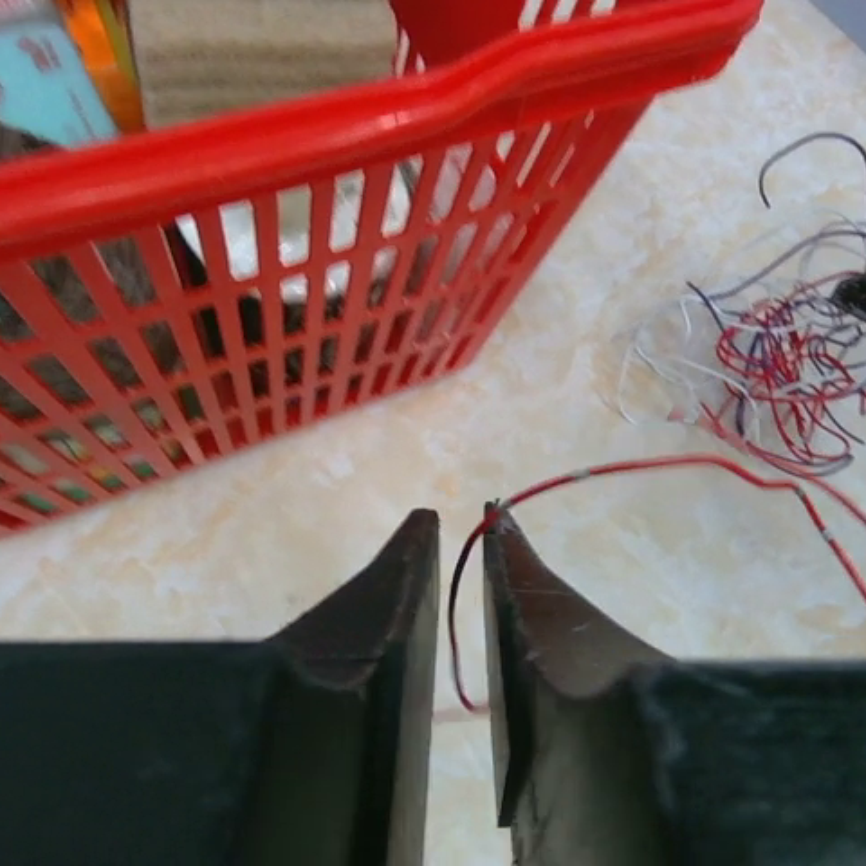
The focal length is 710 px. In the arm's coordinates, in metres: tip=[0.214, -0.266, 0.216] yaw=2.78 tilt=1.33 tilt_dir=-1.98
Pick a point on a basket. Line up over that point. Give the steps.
Basket: at (507, 107)
Going straight down, the gripper lands at: (387, 662)
Offset right in the image ~ 0.007 m
Offset up in the image ~ 0.097 m
Image right, in the arm's axes = (cos(yaw), sin(yaw)) = (cos(2.78), sin(2.78)) = (-0.935, 0.354)
Image up, in the arm's axes = (-sin(yaw), cos(yaw)) = (-0.354, -0.935)
Move = offset right * image right + offset up * image up = 0.007 * (-0.935, 0.354) + 0.097 * (-0.354, -0.935) = (-0.041, -0.088) m
New position = tip + move = (0.214, -0.266) + (-0.041, -0.088) = (0.173, -0.354) m
Distance to move = sqrt((-0.041)**2 + (-0.088)**2) = 0.097 m
Already lined up (within 0.02 m)? 0.097 >= 0.02, so no
